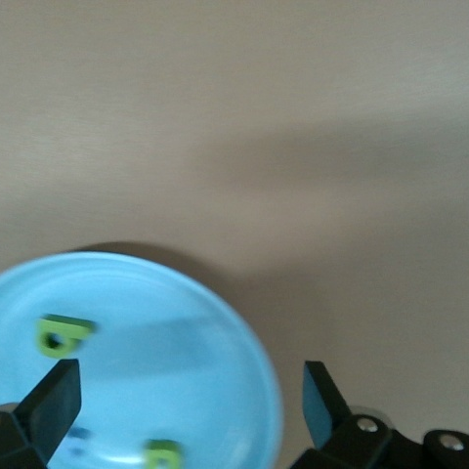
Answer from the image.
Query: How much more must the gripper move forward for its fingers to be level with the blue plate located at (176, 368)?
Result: 2.6 in
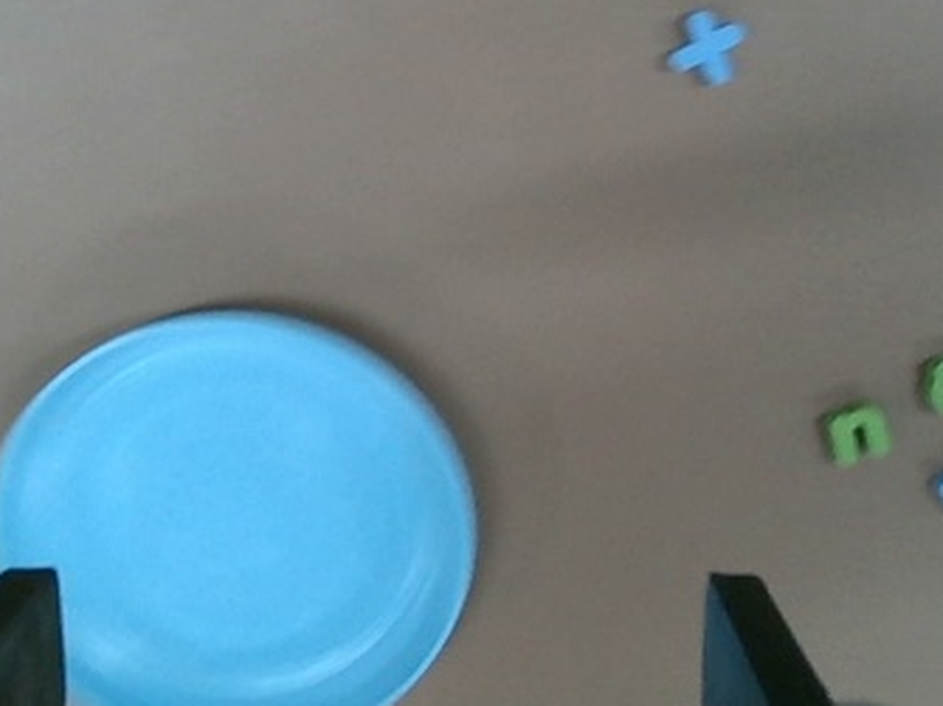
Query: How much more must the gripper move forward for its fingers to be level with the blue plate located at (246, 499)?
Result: 11.7 in
